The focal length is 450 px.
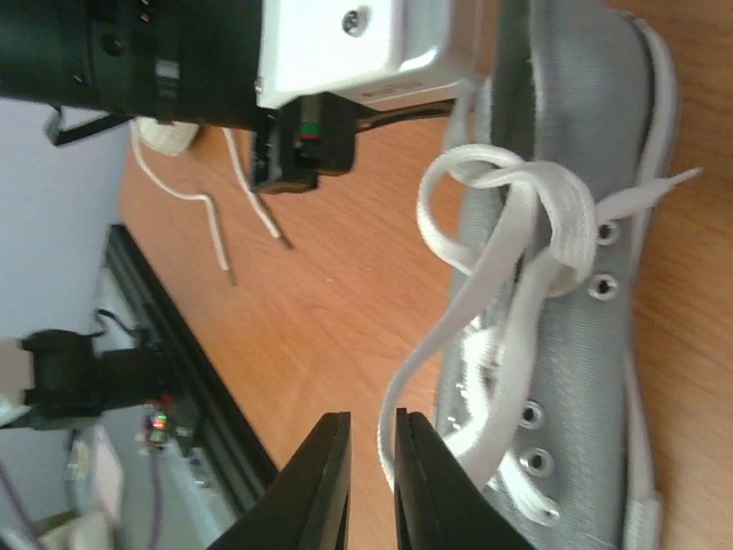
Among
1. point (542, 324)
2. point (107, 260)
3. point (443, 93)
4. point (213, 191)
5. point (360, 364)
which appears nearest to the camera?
point (443, 93)

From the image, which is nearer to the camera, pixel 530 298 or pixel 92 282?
pixel 530 298

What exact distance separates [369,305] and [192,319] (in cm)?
25.1

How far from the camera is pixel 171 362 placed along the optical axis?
1.552ft

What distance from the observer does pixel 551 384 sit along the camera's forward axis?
5.93 inches

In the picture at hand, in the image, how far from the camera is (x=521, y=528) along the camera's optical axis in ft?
0.499

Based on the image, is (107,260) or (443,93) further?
(107,260)

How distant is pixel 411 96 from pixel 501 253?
5.0 cm

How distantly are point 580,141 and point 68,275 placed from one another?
0.767 m

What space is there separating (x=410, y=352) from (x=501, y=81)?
0.149 m

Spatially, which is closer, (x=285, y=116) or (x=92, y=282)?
(x=285, y=116)

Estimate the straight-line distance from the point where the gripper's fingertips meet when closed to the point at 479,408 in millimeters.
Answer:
62

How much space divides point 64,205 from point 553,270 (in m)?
0.708

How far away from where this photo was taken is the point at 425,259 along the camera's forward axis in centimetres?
24.4

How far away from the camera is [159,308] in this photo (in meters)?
0.510

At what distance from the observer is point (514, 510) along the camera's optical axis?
0.153 metres

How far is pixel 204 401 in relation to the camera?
0.433m

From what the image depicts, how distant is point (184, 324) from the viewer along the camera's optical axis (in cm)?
47.2

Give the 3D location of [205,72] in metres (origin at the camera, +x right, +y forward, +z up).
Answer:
(-0.054, 0.150, 0.068)

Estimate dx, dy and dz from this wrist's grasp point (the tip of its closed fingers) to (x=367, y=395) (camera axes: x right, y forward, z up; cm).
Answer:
(-0.1, 17.9, -4.1)

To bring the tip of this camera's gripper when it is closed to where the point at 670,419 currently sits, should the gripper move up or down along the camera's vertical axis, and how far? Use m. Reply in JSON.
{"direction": "down", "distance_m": 0.019}

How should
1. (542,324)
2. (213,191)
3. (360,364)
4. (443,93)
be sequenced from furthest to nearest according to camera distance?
(213,191) > (360,364) > (542,324) > (443,93)

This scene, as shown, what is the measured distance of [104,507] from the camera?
2.232 feet

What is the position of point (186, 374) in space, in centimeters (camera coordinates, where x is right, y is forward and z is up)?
(-18.4, 45.4, -10.1)

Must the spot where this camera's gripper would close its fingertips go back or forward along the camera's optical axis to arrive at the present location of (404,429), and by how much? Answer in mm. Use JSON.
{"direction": "back", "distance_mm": 17}

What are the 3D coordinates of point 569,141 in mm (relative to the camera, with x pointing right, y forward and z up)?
(63, 139, 41)

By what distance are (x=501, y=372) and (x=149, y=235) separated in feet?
1.700
